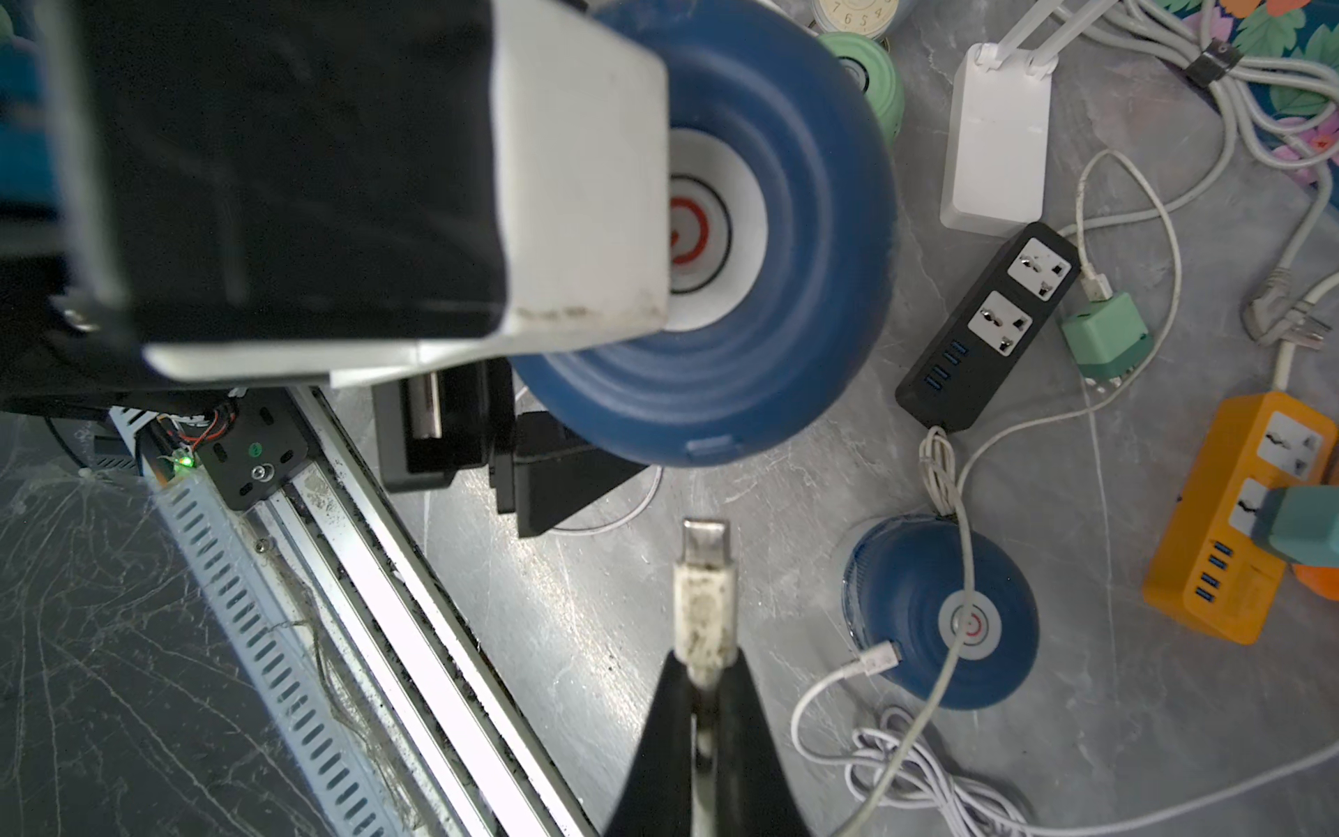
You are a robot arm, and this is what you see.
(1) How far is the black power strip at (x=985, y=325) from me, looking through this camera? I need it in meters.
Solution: 0.331
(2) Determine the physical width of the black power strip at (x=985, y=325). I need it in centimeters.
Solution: 5.3
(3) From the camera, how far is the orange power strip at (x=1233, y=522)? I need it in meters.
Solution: 0.307
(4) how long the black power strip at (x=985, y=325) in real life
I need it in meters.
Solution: 0.163
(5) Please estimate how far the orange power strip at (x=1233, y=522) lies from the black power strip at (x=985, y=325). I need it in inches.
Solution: 7.7
